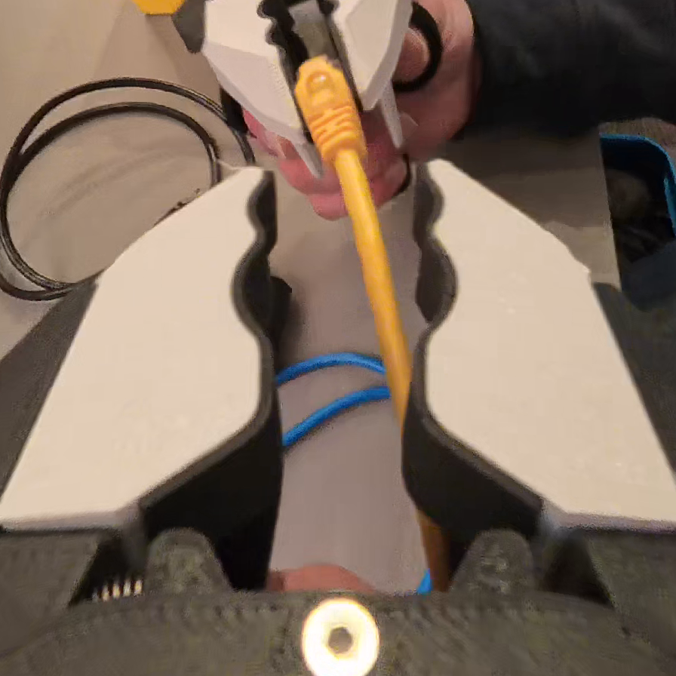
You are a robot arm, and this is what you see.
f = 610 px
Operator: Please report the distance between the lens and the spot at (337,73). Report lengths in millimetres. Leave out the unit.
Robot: 130
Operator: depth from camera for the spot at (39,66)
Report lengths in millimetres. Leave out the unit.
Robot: 428
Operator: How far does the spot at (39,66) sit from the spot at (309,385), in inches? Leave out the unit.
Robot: 12.9
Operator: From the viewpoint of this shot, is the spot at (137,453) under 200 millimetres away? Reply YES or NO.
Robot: YES
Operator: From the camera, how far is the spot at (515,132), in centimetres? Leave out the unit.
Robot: 34.5
